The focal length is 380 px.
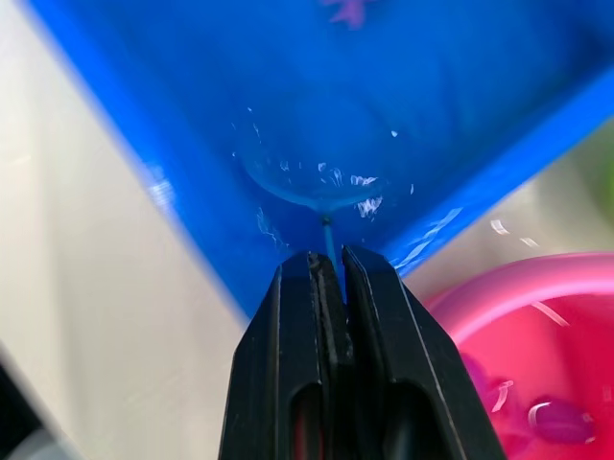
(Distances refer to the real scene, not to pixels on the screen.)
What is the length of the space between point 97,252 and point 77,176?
0.04 m

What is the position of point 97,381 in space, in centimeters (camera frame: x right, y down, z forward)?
(-9.8, 7.3, 17.4)

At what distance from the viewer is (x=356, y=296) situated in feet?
0.23

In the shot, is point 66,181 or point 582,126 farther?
point 66,181

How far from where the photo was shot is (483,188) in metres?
0.11

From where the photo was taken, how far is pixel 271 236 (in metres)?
0.15

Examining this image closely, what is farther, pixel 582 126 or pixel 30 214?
pixel 30 214

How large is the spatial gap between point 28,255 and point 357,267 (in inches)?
7.47

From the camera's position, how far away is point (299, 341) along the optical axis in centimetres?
5.9

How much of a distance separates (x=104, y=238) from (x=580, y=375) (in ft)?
0.72

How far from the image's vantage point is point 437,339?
62 millimetres

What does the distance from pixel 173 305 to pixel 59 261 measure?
6.8cm

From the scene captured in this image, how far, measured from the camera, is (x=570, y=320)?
15.2cm

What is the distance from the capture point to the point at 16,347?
7.19 inches

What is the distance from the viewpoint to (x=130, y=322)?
0.17 m

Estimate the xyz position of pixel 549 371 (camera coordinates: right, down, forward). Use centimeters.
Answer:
(10.2, 6.1, 15.6)

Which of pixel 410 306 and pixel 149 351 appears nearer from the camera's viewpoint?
pixel 410 306

